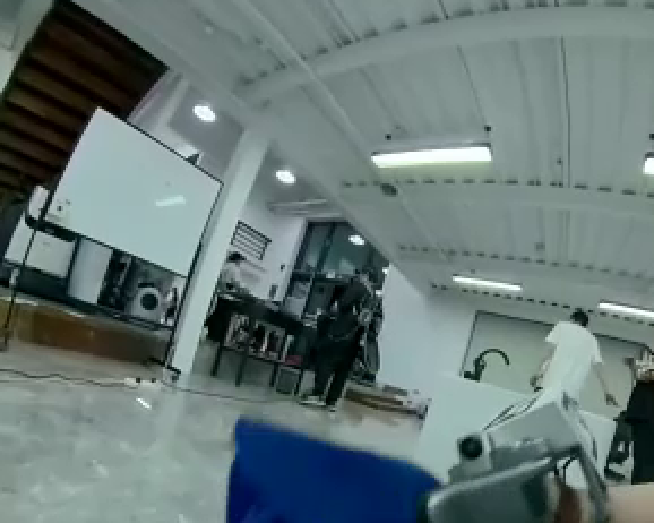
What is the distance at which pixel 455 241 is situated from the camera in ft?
16.74

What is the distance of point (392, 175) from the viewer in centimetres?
421.8

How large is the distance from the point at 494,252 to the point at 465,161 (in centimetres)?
201.9

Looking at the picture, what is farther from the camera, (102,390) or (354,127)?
(354,127)

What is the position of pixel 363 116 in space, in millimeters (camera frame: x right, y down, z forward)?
(333, -1426, 3432)

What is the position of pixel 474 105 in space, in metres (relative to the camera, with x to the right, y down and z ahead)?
(1.174, -1.359, 2.786)

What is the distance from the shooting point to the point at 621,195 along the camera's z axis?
2752 mm

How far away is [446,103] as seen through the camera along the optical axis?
289.8 cm

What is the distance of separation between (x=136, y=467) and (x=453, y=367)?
5.11 metres

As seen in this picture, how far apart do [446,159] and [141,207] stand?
2.50 meters

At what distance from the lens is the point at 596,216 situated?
3.27 m

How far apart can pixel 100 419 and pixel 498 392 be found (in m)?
1.53

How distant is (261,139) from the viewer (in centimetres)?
364.7

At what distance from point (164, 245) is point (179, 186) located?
1.558ft

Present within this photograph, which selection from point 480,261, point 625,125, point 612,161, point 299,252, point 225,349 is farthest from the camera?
point 299,252

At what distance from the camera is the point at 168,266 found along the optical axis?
103.21 inches

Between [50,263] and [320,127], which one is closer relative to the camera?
[50,263]

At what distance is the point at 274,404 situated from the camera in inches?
103.41

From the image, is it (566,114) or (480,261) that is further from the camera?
(480,261)

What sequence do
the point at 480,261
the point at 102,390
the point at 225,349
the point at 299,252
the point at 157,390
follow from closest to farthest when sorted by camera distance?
the point at 102,390 → the point at 157,390 → the point at 225,349 → the point at 480,261 → the point at 299,252

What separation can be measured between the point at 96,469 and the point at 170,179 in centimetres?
231.6

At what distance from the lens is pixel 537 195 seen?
10.618 ft

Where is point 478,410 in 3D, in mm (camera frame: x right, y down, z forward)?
(583, 540, 1132)
